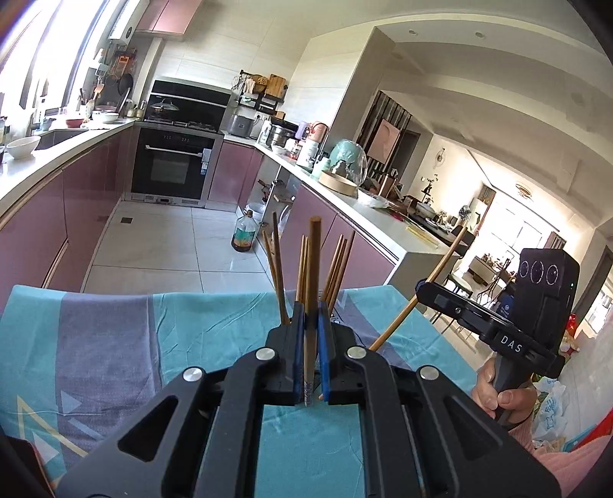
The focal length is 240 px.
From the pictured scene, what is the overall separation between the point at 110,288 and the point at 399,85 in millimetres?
3659

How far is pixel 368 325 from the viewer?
1.596ft

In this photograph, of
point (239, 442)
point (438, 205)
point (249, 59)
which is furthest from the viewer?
point (438, 205)

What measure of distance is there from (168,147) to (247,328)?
82.73 inches

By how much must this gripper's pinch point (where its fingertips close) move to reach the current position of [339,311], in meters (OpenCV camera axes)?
(0.068, 0.103, 0.364)

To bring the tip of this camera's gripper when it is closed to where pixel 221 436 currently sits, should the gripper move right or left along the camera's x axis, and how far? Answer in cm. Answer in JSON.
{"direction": "left", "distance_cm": 2.2}

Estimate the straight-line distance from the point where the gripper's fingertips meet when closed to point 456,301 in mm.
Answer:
134

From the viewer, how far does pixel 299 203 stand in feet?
4.651

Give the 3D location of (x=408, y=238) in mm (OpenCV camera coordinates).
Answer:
(435, -40, 962)

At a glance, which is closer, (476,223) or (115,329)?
(115,329)

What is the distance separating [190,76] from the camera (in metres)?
1.825

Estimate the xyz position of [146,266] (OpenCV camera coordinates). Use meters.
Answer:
(-1.057, 0.126, 1.282)

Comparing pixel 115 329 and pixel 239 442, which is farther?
pixel 115 329

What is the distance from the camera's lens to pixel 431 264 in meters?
0.965

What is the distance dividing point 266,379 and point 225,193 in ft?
8.119

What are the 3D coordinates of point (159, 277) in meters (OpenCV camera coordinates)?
(-0.940, 0.188, 1.267)

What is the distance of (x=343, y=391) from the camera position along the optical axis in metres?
0.065

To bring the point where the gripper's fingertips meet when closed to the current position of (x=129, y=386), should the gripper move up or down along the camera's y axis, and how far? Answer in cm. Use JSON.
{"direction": "down", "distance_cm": 13.6}

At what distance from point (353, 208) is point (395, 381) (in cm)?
100.9

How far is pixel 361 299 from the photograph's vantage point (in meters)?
0.566

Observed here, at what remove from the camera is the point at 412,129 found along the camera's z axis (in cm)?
382.3

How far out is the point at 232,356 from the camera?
30.7 cm

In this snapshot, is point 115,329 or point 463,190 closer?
point 115,329

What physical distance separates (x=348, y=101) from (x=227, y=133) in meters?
1.208

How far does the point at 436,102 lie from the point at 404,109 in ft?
3.227

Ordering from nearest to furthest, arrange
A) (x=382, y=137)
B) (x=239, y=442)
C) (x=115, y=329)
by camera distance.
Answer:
(x=239, y=442) < (x=115, y=329) < (x=382, y=137)

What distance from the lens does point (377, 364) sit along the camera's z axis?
0.233 ft
